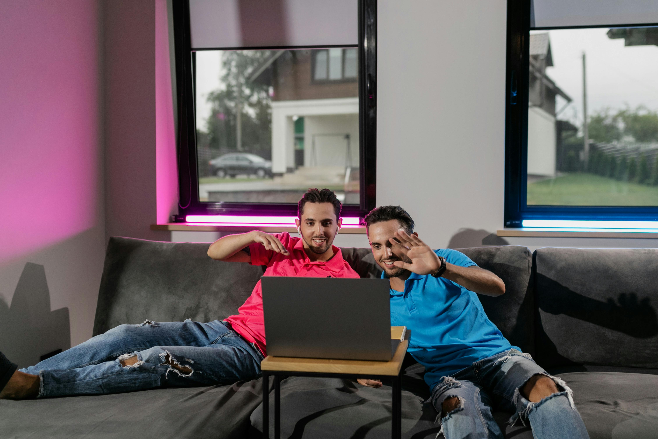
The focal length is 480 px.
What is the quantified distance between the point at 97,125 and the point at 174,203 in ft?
1.94

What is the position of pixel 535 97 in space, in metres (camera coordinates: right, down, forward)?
(1.10, -0.65, 2.56)

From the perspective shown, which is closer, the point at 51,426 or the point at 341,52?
the point at 51,426

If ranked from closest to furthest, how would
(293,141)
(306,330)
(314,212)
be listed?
(306,330) < (314,212) < (293,141)

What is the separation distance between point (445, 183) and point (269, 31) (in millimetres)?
1301

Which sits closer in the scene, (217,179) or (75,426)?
(75,426)

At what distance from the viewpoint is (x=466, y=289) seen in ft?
5.75

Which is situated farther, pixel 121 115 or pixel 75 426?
pixel 121 115

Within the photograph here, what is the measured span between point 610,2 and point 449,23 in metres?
0.83

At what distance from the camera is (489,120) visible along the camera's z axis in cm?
239

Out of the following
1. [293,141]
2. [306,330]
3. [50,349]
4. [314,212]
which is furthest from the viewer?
[293,141]

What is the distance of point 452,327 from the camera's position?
168cm

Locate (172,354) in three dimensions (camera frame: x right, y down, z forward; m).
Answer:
(-0.54, 0.47, 1.68)

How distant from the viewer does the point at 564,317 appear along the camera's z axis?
196cm

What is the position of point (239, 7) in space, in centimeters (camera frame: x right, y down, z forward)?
(-50, -119, 271)

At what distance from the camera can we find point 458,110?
241 cm

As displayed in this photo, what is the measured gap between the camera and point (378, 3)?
8.09 ft

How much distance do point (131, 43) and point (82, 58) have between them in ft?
0.90

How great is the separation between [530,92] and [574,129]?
1.00 feet

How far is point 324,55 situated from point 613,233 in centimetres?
176

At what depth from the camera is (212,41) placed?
278 centimetres

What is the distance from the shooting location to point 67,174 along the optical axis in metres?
2.44

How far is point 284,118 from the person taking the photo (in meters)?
2.80
